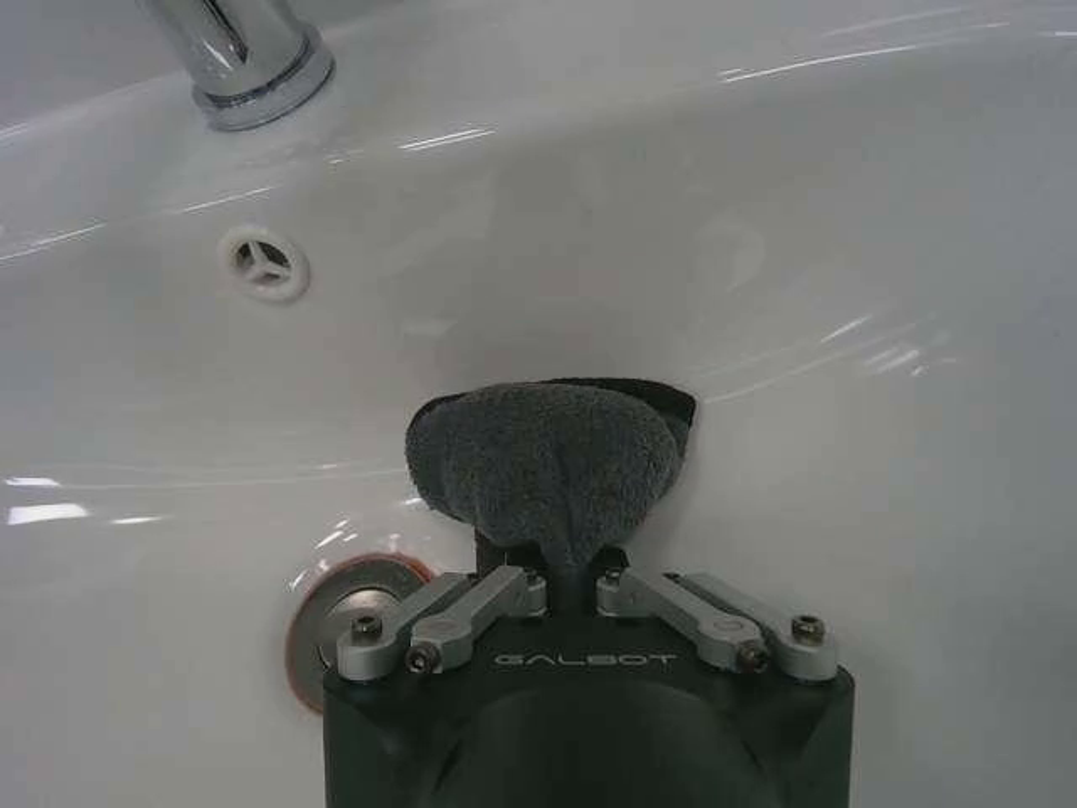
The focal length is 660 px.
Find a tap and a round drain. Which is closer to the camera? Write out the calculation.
Tap: at (256, 63), depth ≈ 21.5 cm
Round drain: at (364, 584), depth ≈ 24.9 cm
Comparison: 21.5 < 24.9
Closer: tap
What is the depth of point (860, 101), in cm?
16.4
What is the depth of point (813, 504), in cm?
21.3
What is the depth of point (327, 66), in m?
0.229
